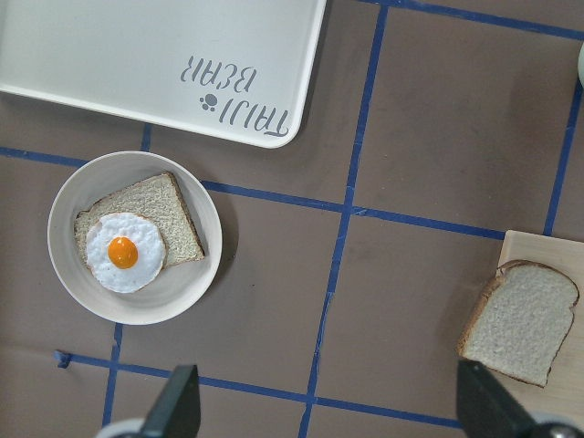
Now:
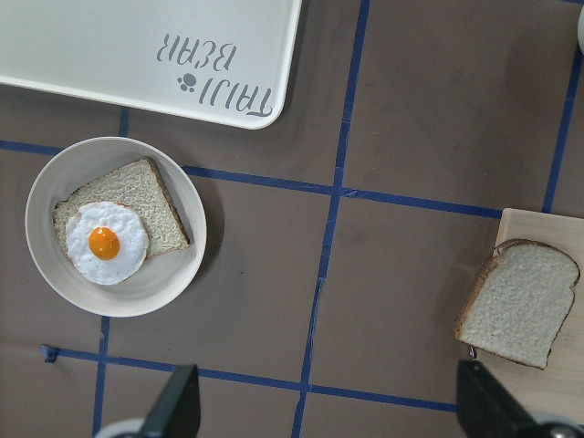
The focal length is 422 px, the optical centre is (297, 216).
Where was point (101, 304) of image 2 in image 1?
[116, 311]
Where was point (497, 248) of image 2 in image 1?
[500, 268]
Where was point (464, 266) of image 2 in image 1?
[467, 285]
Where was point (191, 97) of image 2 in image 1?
[211, 116]
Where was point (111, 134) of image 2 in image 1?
[134, 148]
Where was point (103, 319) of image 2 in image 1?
[117, 326]
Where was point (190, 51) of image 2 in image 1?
[212, 73]
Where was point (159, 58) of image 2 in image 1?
[182, 79]
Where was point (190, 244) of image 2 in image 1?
[205, 255]
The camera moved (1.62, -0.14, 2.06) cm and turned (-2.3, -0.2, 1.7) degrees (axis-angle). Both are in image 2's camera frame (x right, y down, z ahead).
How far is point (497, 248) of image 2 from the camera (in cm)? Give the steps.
In image 1: (500, 268)
Lens distortion: small
With the camera's turn undone = (500, 268) rotated by (2.3, 0.2, -1.7) degrees = (502, 245)
Shift in x = 502 - 497 = 5 px, too small to triangulate
Estimated depth ≈ 46.5 cm
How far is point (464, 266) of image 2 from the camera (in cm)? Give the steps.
In image 1: (467, 285)
Lens distortion: small
With the camera's turn undone = (467, 285) rotated by (2.3, 0.2, -1.7) degrees = (469, 263)
Shift in x = 469 - 464 = 5 px, too small to triangulate
Estimated depth ≈ 48.7 cm
